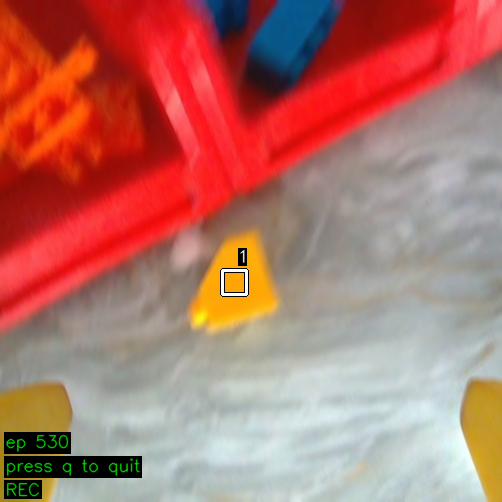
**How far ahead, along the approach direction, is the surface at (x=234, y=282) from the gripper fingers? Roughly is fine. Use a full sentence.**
Moving straight along its axis, the tool tip reaches the level of the surface at (x=234, y=282) after 71 millimeters.

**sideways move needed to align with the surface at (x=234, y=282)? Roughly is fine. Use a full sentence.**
With respect to the gripper tips, the lateral displacement of the surface at (x=234, y=282) is 12 millimeters to the left.

